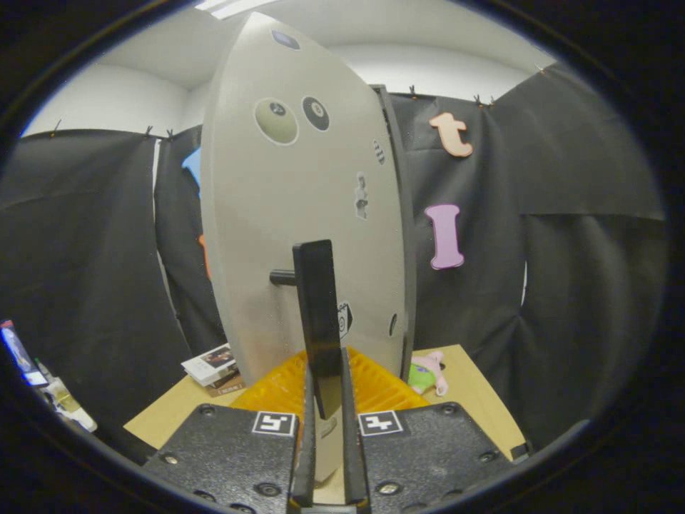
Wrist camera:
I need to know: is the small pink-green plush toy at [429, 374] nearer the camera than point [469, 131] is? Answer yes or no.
yes

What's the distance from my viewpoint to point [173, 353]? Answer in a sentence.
The camera is 88.5 centimeters from point [173, 353].

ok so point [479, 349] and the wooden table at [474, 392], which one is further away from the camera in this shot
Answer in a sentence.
My answer is point [479, 349].

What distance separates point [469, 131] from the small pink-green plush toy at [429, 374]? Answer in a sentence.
They're about 129.1 centimeters apart.

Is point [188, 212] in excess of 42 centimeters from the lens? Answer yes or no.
yes

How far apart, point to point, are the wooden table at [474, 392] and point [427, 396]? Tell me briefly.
About 16.5 centimeters apart.

